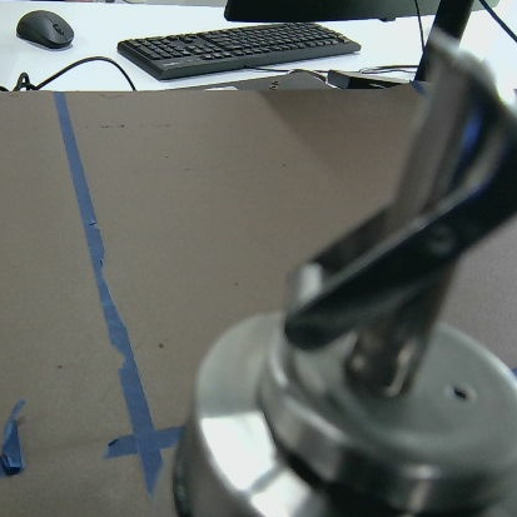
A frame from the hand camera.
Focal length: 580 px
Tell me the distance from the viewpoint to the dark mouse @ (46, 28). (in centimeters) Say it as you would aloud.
Ninety-four centimetres

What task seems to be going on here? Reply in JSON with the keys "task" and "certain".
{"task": "unclear; a metal object is close to the camera over a brown surface marked with blue tape", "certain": false}

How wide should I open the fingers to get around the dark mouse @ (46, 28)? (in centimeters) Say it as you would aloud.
Nine centimetres

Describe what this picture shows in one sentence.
A blurry, shiny metal object with a dark angled part fills the lower right, in front of a brown surface marked with blue tape, with computer equipment on a white desk behind it.

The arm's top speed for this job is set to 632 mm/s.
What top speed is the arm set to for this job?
632 mm/s

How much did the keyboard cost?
I can't tell the keyboard's price from a photo.

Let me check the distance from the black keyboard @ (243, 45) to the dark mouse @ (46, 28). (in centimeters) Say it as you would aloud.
Thirty-three centimetres

